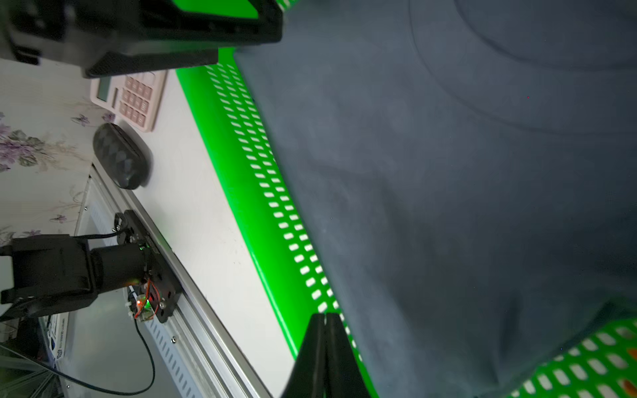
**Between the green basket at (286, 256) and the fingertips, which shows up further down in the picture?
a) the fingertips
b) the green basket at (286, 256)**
a

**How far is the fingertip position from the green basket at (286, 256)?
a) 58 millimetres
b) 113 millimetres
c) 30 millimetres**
a

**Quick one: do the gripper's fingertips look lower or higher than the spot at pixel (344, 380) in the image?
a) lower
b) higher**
b

